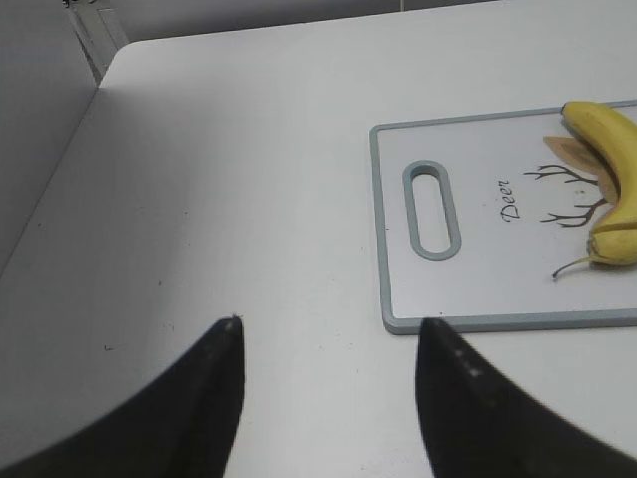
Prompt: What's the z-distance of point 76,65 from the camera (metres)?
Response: It's roughly 0.576m from the lens.

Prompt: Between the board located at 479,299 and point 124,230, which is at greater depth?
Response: It's point 124,230.

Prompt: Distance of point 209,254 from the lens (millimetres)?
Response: The depth is 429mm.

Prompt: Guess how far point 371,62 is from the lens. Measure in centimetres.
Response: The camera is 57.0cm from point 371,62.

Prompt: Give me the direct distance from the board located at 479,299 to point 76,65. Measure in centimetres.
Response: I get 51.9cm.

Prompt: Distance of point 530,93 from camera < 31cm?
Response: No.

